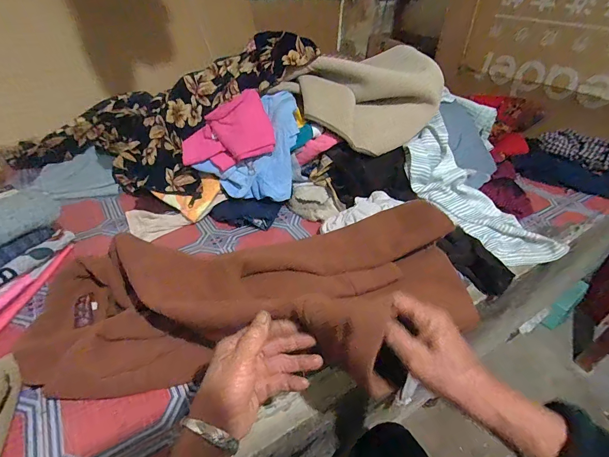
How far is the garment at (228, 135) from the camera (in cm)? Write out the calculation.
Edge pixels: (182, 154), (270, 120)
Physical span ≈ 21.2 cm
Span in the image = sqrt((270 - 182)^2 + (154 - 120)^2) = 94 px
Focal length ≈ 350 px
Depth = focal length * physical span / span in the image = 350 * 21.2 / 94 = 78.9 cm
